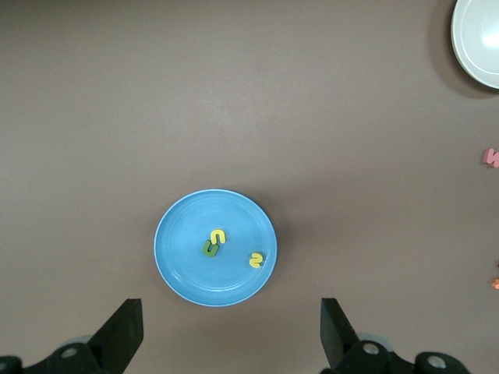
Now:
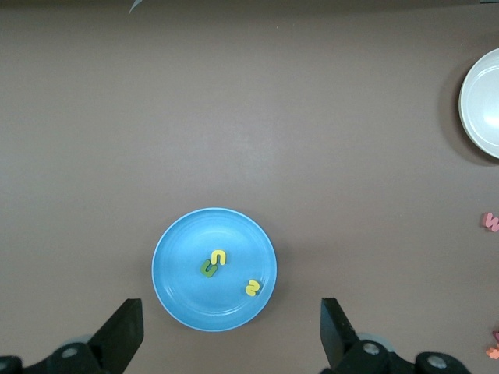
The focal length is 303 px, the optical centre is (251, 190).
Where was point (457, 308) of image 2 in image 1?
[462, 248]
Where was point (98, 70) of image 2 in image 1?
[56, 64]
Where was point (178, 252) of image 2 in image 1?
[178, 237]
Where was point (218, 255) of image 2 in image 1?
[217, 234]
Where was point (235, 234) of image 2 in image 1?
[230, 211]
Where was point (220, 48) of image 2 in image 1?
[179, 16]
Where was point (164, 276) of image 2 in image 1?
[169, 261]
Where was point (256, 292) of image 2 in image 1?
[260, 264]
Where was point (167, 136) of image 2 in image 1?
[143, 123]
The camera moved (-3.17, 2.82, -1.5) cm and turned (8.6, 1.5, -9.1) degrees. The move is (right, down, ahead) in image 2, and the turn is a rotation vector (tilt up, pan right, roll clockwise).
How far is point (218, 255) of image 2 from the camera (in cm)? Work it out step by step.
Same point in image 1: (217, 234)
Lens distortion: small
With the camera's turn undone = (217, 234) rotated by (-8.6, -1.5, 9.1) degrees = (197, 275)
Disparity in x = 197 - 218 = -21 px
Pixels from centre = 197 - 251 = -54 px
Depth = (focal length * move right - pixels from centre * move ahead) / disparity = (303 * (-3.17) - (-54) * (-1.5)) / (-21) = (-960.51 - 81) / (-21) = -1041.51 / (-21) = 49.6 cm
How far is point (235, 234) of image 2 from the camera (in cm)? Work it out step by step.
Same point in image 1: (230, 211)
Lens distortion: small
With the camera's turn undone = (230, 211) rotated by (-8.6, -1.5, 9.1) degrees = (215, 253)
Disparity in x = 215 - 235 = -20 px
Pixels from centre = 215 - 251 = -36 px
Depth = (focal length * move right - pixels from centre * move ahead) / disparity = (303 * (-3.17) - (-36) * (-1.5)) / (-20) = (-960.51 - 54) / (-20) = -1014.51 / (-20) = 50.7 cm
